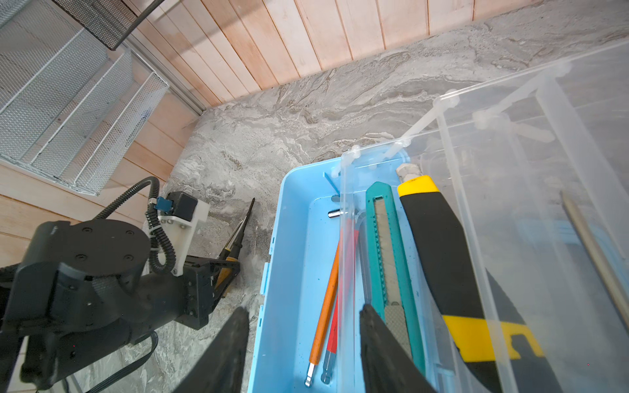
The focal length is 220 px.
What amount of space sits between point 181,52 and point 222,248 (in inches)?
21.66

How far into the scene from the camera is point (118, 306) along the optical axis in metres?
0.176

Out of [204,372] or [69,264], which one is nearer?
[204,372]

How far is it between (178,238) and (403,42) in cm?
50.6

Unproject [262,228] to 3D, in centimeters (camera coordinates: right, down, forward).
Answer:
(-6.3, 5.7, 37.7)

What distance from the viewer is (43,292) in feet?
0.489

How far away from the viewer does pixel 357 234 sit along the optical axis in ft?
0.679

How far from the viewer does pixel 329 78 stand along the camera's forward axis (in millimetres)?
470

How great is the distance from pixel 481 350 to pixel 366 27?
0.496m

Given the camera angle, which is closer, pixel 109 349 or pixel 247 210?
pixel 109 349

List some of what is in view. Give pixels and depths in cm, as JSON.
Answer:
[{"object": "yellow-black utility knife", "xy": [439, 254], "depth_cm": 15.6}, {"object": "teal cutter", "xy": [387, 245], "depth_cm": 18.3}]

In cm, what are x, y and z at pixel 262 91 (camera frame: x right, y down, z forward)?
(-10.1, -25.9, 59.8)

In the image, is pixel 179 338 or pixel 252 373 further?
pixel 179 338

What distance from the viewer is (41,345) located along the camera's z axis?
16.3 centimetres

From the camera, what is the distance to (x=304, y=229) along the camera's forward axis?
31.8cm

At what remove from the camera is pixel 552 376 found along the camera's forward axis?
4.40 inches

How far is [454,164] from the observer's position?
0.138 meters

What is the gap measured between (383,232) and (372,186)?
1.77 inches
